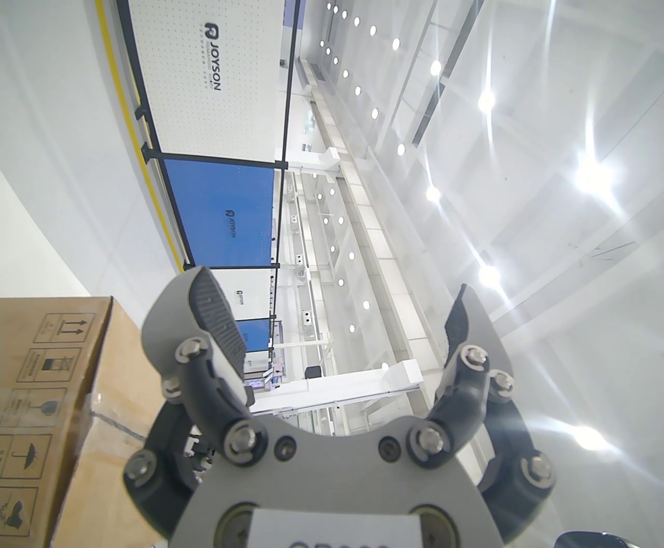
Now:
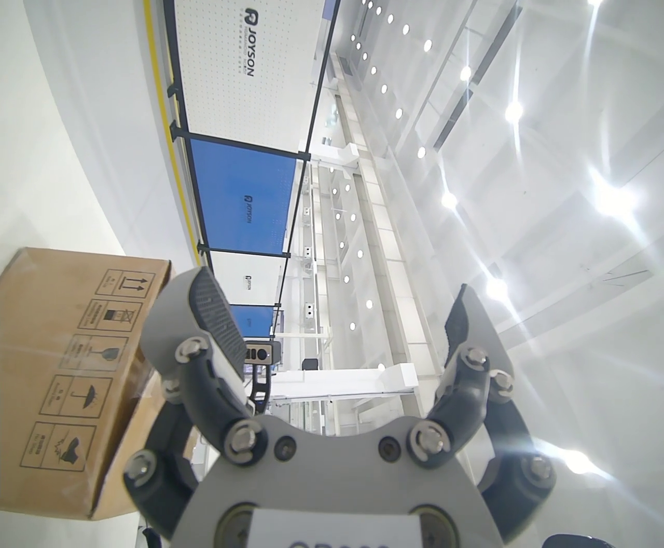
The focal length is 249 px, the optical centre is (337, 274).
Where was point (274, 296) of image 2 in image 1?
[268, 307]
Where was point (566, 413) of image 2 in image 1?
[572, 392]
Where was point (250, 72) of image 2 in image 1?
[217, 87]
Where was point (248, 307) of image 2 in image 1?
[243, 322]
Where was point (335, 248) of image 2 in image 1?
[326, 252]
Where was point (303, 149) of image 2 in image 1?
[279, 158]
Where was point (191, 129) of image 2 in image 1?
[163, 150]
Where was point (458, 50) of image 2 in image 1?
[426, 45]
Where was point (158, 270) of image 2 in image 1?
[99, 309]
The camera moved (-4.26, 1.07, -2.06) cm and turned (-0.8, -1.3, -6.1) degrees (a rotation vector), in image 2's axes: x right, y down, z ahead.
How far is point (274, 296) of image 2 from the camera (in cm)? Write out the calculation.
Match in image 1: (268, 307)
Lens distortion: small
With the camera's turn undone = (268, 307) rotated by (0.8, 1.3, 6.1) degrees = (271, 296)
Shift in x = 271 − 274 = -3 px, too small to triangulate
Estimated depth ≈ 398.1 cm
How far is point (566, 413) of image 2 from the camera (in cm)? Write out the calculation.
Match in image 1: (572, 392)
Lens distortion: too large to triangulate
Estimated depth ≈ 339.6 cm
